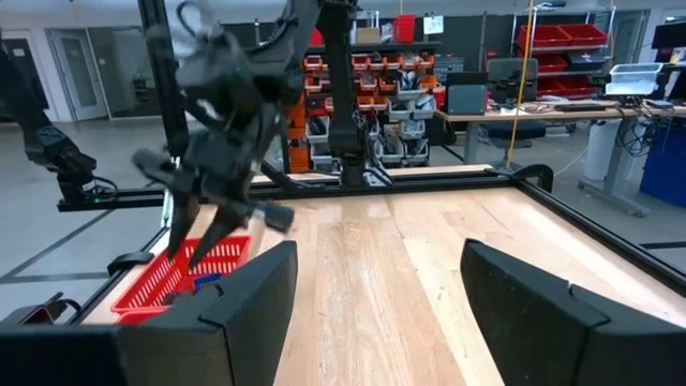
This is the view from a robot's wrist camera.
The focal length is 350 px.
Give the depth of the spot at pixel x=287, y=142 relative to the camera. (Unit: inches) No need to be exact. 108
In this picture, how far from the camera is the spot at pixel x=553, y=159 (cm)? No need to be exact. 351
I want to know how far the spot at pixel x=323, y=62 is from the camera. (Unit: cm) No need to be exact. 239
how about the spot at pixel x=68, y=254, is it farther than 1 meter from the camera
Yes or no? Yes.
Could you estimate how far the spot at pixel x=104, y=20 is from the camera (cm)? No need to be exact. 463
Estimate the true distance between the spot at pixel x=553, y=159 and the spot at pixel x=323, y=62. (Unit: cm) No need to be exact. 260
